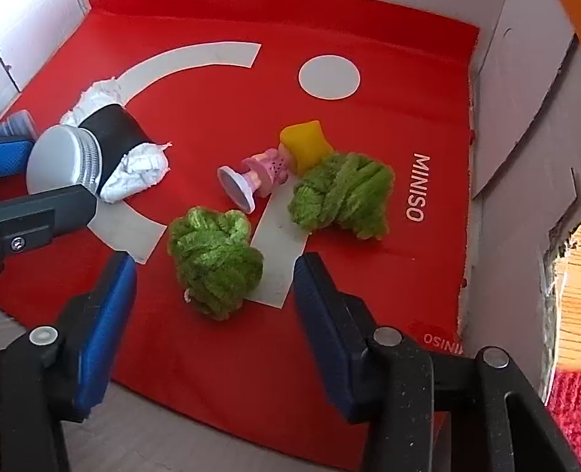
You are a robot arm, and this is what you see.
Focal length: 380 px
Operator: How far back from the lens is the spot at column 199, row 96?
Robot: roughly 7.2in
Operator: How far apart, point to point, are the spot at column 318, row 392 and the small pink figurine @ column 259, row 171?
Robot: roughly 3.3in
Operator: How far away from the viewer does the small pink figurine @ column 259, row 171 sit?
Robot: roughly 5.7in
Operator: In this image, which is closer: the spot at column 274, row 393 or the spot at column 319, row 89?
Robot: the spot at column 274, row 393
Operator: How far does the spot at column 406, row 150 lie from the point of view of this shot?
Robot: roughly 6.6in
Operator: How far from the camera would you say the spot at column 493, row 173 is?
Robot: roughly 5.7in
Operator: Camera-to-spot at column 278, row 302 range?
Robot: roughly 5.3in
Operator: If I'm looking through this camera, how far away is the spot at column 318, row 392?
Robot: roughly 4.8in
